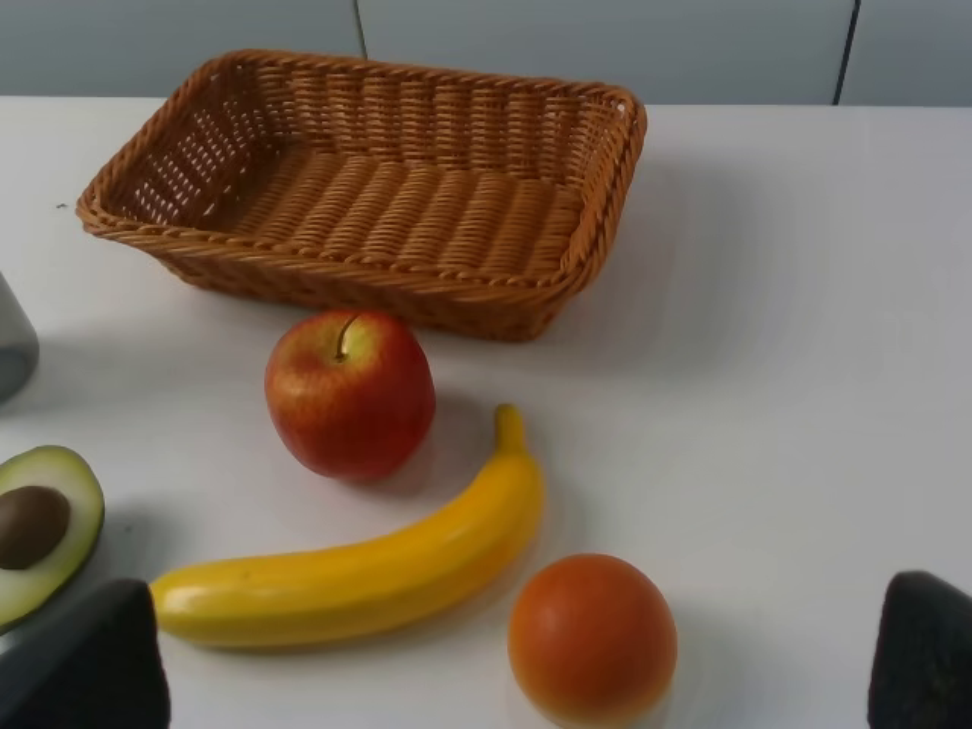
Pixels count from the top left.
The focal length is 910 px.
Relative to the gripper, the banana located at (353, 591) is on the left.
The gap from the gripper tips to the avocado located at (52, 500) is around 0.35 m.
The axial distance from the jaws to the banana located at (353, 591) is 0.21 m.
